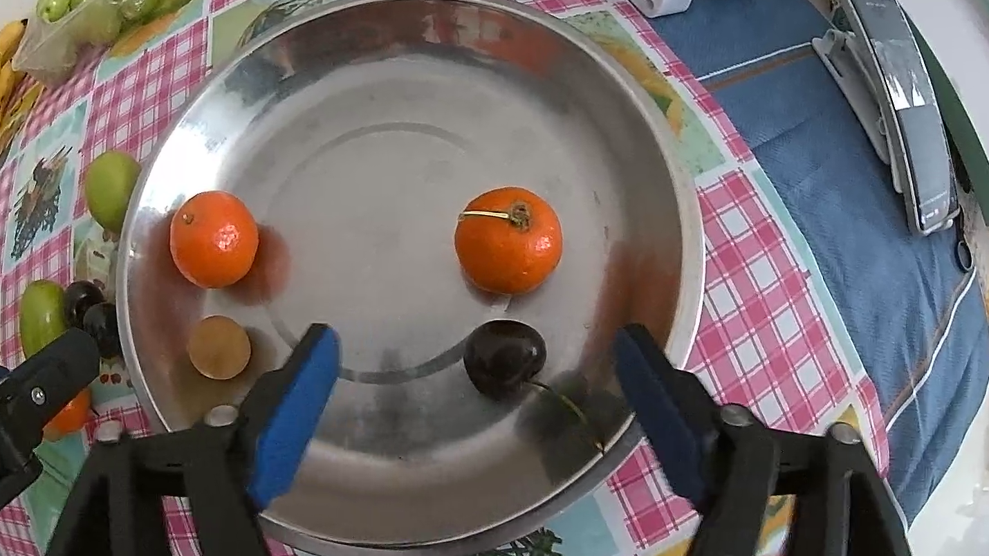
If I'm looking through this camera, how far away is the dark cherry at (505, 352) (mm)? The dark cherry at (505, 352) lies at roughly 131mm from the camera.
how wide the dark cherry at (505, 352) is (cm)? The dark cherry at (505, 352) has a width of 2.7cm.
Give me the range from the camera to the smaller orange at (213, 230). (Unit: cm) Seen from the camera, the smaller orange at (213, 230) lies at a depth of 14.1cm.
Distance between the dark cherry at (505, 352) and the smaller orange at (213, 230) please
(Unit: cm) The actual distance between the dark cherry at (505, 352) and the smaller orange at (213, 230) is close to 11.7cm.
